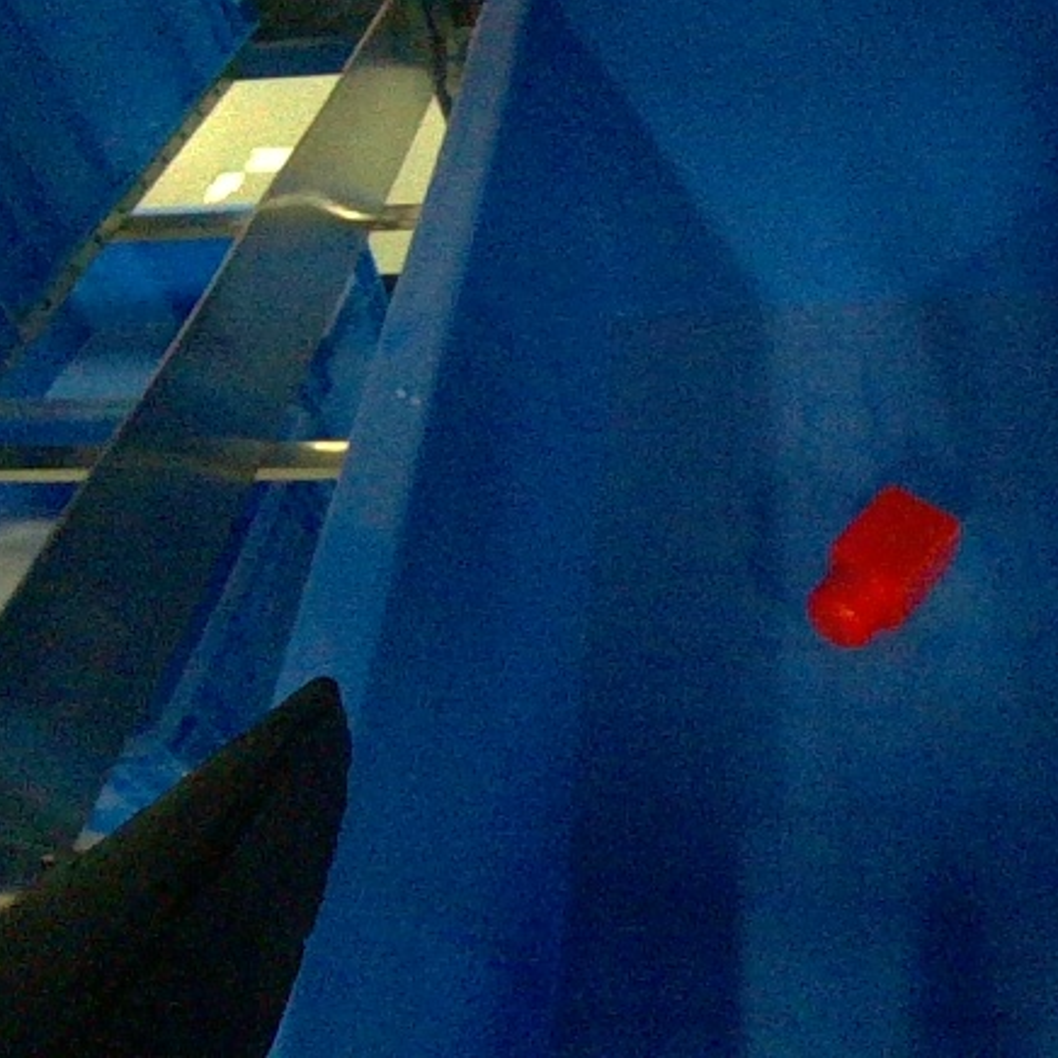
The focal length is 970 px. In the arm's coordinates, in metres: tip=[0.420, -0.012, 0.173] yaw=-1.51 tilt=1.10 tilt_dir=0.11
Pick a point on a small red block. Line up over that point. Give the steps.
Small red block: pixel (882, 566)
Going straight down, the gripper lands at: (771, 978)
Offset right in the picture: about 0.046 m
Offset up in the picture: about 0.129 m
Picture right, in the arm's axes = (cos(yaw), sin(yaw)) = (cos(-1.51), sin(-1.51)) = (0.061, -0.998)
Picture up, in the arm's axes = (-sin(yaw), cos(yaw)) = (0.998, 0.061)
Move = offset right * picture right + offset up * picture up = 0.046 * (0.061, -0.998) + 0.129 * (0.998, 0.061) = (0.132, -0.038) m
Goal = tip + move = (0.420, -0.012) + (0.132, -0.038) = (0.552, -0.050) m
Distance to move = sqrt(0.132^2 + (-0.038)^2) = 0.137 m
Lined up to begin with (within 0.02 m)? 0.137 >= 0.02, so no
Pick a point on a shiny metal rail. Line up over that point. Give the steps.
Shiny metal rail: pixel (188, 503)
Going straight down, the gripper lands at: (771, 978)
Offset right in the picture: about -0.266 m
Offset up in the picture: about 0.206 m
Picture right, in the arm's axes = (cos(yaw), sin(yaw)) = (cos(-1.51), sin(-1.51)) = (0.061, -0.998)
Picture up, in the arm's axes = (-sin(yaw), cos(yaw)) = (0.998, 0.061)
Move = offset right * picture right + offset up * picture up = -0.266 * (0.061, -0.998) + 0.206 * (0.998, 0.061) = (0.189, 0.278) m
Goal = tip + move = (0.420, -0.012) + (0.189, 0.278) = (0.609, 0.266) m
Distance to move = sqrt(0.189^2 + 0.278^2) = 0.336 m
Lined up to begin with (within 0.02 m)? 0.336 >= 0.02, so no
